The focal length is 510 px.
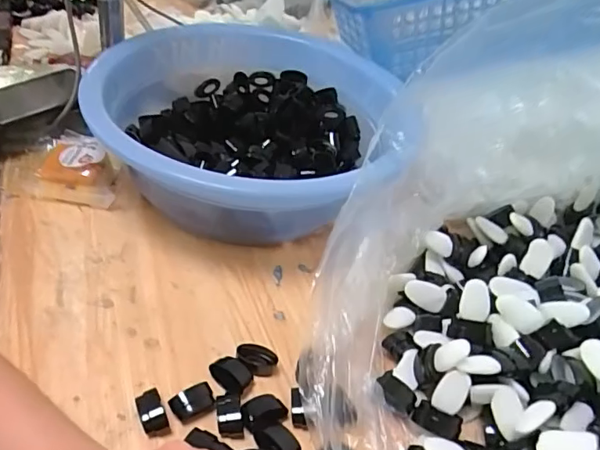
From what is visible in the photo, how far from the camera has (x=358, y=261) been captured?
42.1 cm

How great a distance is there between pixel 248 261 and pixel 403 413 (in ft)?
0.690

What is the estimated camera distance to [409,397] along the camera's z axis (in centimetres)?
39.7

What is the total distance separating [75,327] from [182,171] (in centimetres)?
16.3

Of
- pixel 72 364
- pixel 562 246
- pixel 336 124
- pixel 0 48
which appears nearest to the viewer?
pixel 72 364

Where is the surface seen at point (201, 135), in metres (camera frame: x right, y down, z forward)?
(-0.124, -0.112, 0.636)

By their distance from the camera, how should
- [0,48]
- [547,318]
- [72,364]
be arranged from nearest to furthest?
[72,364] → [547,318] → [0,48]

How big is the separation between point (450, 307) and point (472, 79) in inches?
11.77

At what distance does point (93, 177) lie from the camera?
0.518 meters

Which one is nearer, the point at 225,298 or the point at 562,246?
the point at 225,298

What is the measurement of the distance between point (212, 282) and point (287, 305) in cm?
7.5

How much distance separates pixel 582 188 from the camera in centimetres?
54.6

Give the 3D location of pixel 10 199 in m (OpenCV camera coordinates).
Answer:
(-0.309, -0.028, 0.509)

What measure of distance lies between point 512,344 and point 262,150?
0.332m

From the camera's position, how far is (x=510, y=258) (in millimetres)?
509

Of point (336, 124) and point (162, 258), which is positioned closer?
point (162, 258)

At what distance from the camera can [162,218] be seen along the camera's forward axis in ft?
1.735

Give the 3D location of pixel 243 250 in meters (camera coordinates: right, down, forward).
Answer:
(-0.060, 0.026, 0.523)

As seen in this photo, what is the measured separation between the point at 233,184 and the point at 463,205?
24.4 centimetres

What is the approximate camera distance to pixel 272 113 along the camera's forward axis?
62.3 centimetres

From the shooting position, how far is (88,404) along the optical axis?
13.99 inches

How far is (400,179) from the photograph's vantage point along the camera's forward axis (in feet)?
1.595

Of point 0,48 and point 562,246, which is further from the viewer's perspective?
point 0,48
